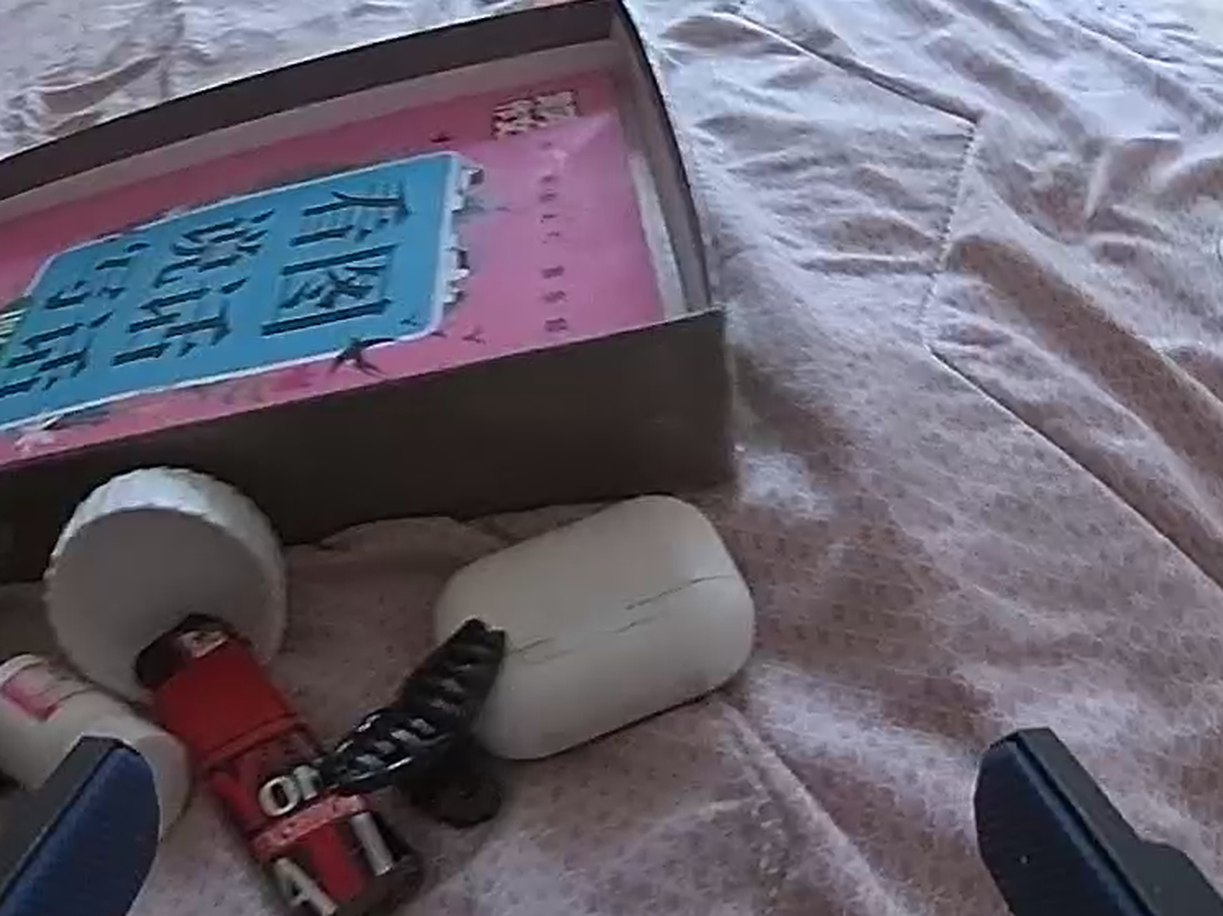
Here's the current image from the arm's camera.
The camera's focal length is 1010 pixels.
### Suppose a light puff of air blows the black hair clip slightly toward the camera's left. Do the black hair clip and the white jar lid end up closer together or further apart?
closer together

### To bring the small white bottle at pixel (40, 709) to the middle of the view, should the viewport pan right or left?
left

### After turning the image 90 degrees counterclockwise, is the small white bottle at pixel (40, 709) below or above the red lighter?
below

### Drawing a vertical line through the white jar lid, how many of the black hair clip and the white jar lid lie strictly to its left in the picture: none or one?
none

